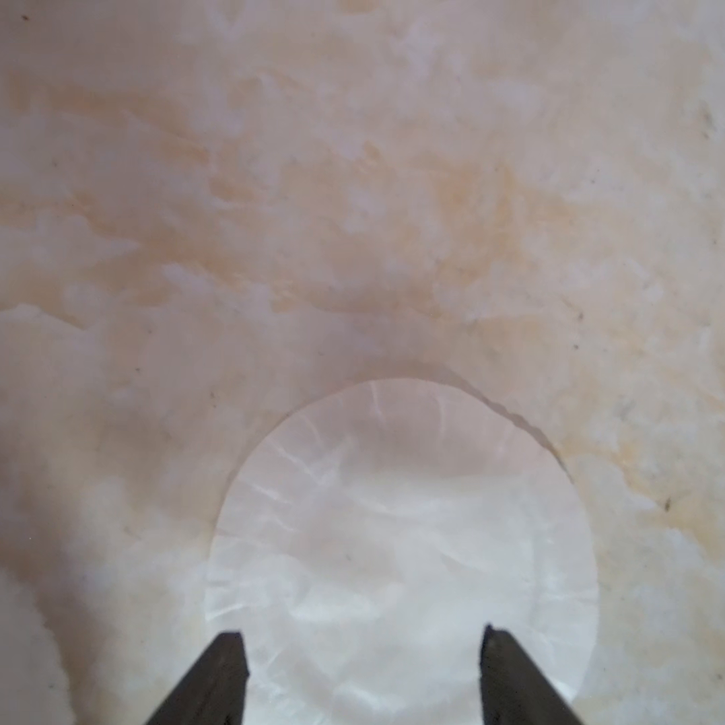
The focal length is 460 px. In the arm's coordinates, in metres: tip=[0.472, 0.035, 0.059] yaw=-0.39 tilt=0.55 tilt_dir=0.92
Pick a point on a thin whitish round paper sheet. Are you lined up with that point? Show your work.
Thin whitish round paper sheet: pixel (400, 531)
Going straight down, the gripper lands at: (337, 583)
Offset right in the image ≈ 0.020 m
Offset up in the image ≈ 0.015 m
Image right, in the arm's axes = (cos(yaw), sin(yaw)) = (cos(-0.39), sin(-0.39)) = (0.925, -0.380)
Image up, in the arm's axes = (-sin(yaw), cos(yaw)) = (0.380, 0.925)
Move = offset right * image right + offset up * image up = 0.020 * (0.925, -0.380) + 0.015 * (0.380, 0.925) = (0.024, 0.006) m
New position = tip + move = (0.472, 0.035) + (0.024, 0.006) = (0.496, 0.041) m
Length of the move = sqrt(0.024^2 + 0.006^2) = 0.025 m
Lined up (within 0.02 m)? 0.025 >= 0.02, so no
